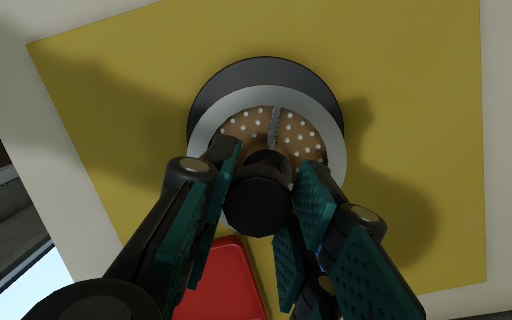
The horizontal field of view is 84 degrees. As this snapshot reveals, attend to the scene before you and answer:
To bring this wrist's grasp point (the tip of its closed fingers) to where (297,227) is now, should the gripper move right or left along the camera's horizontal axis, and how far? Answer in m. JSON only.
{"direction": "right", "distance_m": 0.019}

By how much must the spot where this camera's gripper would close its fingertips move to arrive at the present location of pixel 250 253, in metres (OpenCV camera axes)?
(-0.007, 0.079, 0.183)

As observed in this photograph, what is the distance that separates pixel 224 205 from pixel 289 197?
0.030m

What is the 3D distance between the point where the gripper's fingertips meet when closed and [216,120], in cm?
7.5

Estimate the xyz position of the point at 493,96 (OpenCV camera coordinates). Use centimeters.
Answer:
(21.9, -5.9, 26.1)

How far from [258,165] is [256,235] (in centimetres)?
3.3

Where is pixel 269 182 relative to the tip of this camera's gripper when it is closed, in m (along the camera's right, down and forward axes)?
(0.005, -0.013, -0.001)

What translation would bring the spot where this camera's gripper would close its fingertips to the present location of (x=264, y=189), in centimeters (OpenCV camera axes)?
(0.3, -1.0, 0.0)

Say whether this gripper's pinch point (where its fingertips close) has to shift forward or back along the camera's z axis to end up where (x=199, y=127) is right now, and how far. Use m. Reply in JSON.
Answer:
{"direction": "forward", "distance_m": 0.053}

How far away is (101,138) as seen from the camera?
0.272 metres

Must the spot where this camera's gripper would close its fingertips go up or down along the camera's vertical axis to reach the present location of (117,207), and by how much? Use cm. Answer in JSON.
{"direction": "down", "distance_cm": 2.6}

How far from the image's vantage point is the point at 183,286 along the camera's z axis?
97 mm

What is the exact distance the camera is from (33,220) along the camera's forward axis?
1026mm

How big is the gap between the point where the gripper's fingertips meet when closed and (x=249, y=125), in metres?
0.074

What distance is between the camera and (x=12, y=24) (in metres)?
0.249

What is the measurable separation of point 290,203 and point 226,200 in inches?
1.15

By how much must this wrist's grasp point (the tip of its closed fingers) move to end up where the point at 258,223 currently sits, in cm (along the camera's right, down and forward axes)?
(0.0, 0.7, 0.6)

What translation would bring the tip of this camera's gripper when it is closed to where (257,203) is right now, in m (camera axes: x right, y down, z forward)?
(0.000, -0.003, 0.002)

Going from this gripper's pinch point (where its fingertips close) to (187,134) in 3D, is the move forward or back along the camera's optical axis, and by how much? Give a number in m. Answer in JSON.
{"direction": "forward", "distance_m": 0.130}

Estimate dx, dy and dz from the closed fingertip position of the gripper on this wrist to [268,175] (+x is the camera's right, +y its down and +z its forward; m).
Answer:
(0.005, -0.016, 0.001)
